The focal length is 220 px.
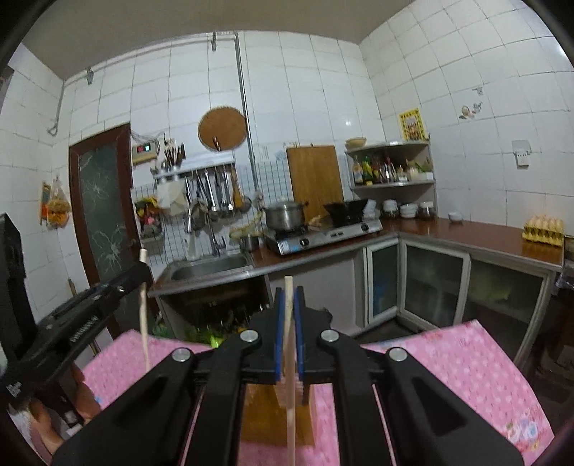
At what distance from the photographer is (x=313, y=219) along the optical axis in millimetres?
1712

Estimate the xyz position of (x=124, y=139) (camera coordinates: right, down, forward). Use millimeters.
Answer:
(-1231, -723, 1216)

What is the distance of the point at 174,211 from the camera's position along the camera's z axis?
4.301ft

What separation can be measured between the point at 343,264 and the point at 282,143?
1009mm

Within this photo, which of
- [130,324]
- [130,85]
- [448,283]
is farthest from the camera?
[130,324]

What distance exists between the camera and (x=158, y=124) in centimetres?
128.8

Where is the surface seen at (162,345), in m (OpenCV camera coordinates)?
(-0.353, 0.312, 0.497)

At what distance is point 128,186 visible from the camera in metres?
1.292

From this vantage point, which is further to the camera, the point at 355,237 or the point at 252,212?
the point at 252,212

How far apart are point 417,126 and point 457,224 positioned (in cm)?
89.6

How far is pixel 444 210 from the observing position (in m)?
1.456

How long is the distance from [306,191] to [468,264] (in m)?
1.247

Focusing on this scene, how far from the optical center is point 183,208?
1.360 metres

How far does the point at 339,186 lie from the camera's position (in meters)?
1.772

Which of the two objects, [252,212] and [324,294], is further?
[252,212]

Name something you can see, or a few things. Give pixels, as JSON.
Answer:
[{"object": "pink cloth", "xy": [465, 373]}, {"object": "wooden holder", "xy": [265, 415]}]

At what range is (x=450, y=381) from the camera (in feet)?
0.831

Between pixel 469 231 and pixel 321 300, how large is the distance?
3.408ft
